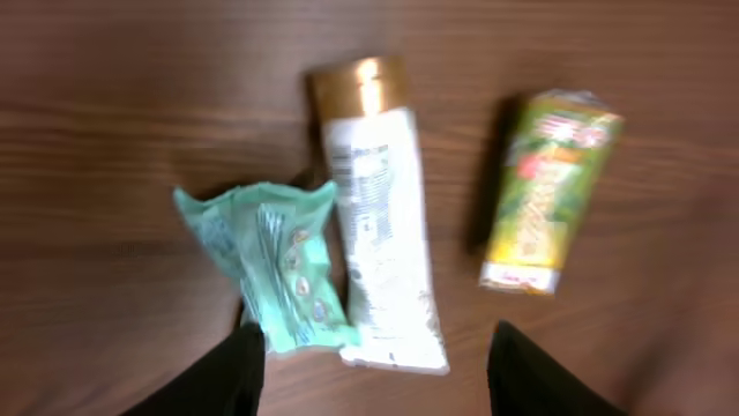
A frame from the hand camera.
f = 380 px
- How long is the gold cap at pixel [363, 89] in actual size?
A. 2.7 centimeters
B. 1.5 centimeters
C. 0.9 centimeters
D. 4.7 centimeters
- D
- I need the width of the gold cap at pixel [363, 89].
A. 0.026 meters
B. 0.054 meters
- A
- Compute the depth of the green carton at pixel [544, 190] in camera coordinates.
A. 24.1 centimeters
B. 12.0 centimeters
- A
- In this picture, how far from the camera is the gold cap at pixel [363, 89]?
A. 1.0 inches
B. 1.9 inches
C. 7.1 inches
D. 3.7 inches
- C
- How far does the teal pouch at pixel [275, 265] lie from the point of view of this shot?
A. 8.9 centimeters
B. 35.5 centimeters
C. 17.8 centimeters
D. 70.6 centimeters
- C
